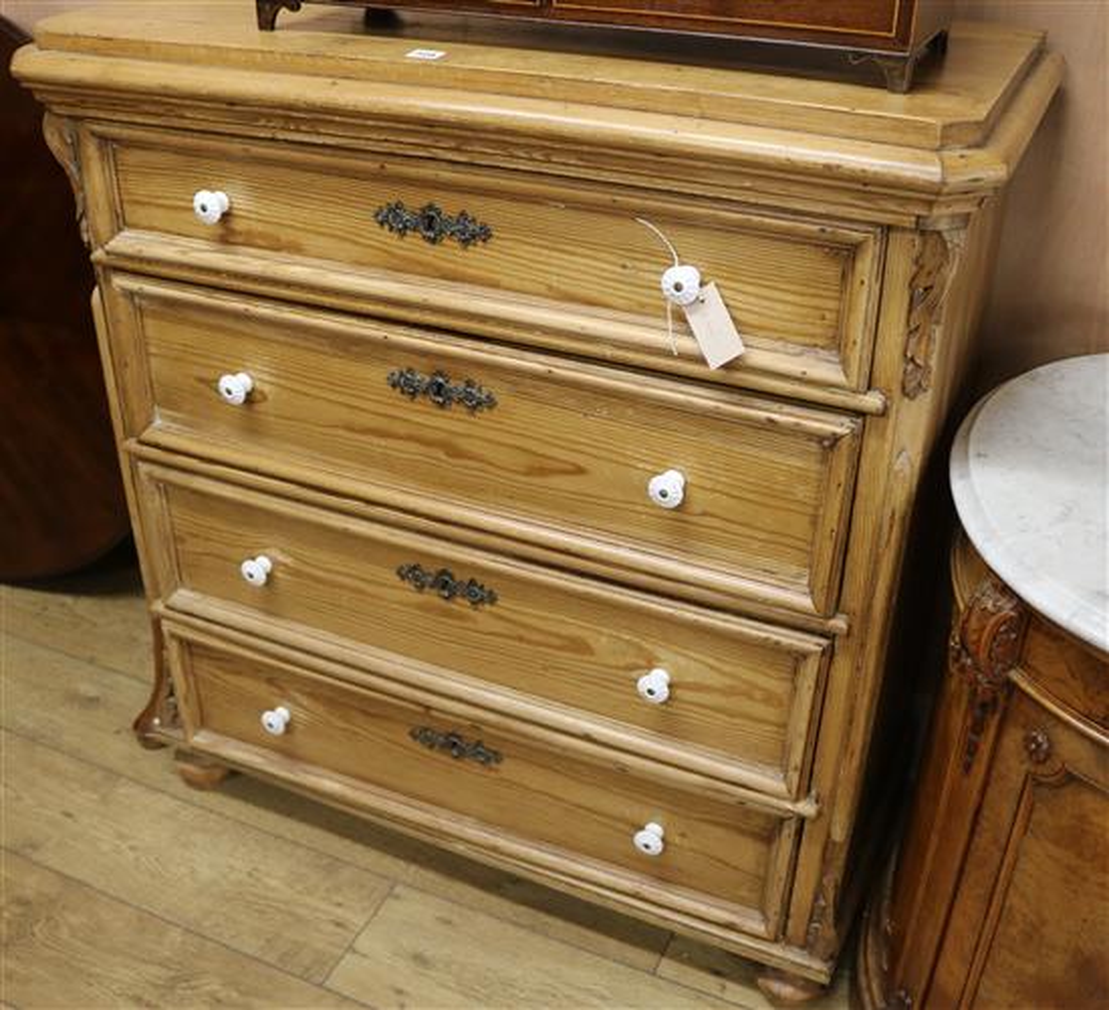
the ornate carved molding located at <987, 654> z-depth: 2.09m
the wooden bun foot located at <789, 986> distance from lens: 2.57m
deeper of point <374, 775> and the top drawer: point <374, 775>
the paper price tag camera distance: 2.10m
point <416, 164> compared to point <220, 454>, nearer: point <416, 164>
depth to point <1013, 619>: 2.06m
